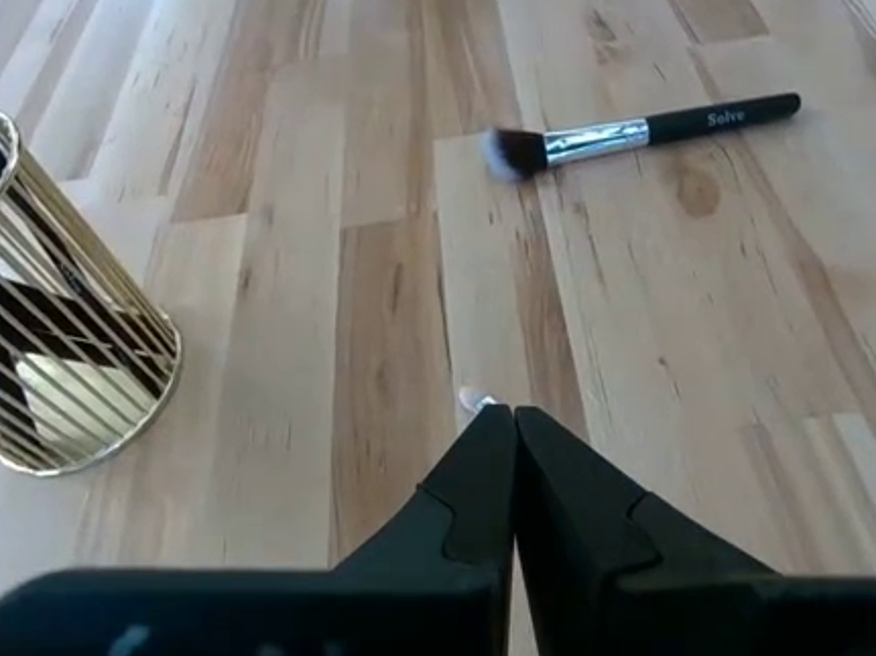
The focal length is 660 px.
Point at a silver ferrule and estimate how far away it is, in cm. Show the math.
Location: (604, 139)
Edges: (547, 150), (650, 133)
Size in pixels = sqrt((650 - 547)^2 + (150 - 133)^2) = 104 px
True size ≈ 4.5 cm
Distance from the camera = focal length * true size / size in pixels = 660 * 4.5 / 104 = 28.6 cm
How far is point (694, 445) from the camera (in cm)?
21.0
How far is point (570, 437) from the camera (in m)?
0.092
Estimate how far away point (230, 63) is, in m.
0.378
